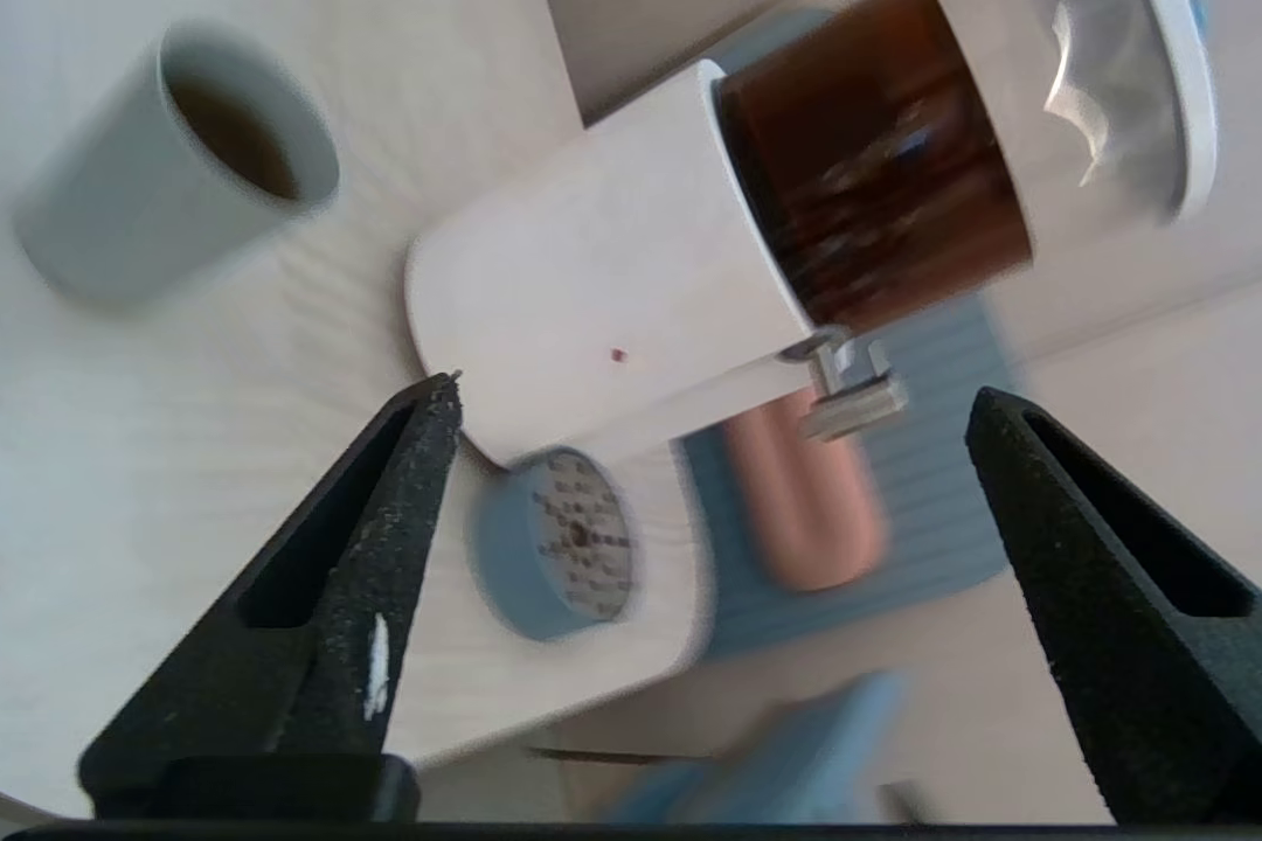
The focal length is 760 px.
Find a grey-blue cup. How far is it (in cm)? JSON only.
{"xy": [146, 208], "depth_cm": 28.9}
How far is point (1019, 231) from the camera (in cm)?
40.5
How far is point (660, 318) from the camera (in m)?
0.438
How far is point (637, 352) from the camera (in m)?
0.451
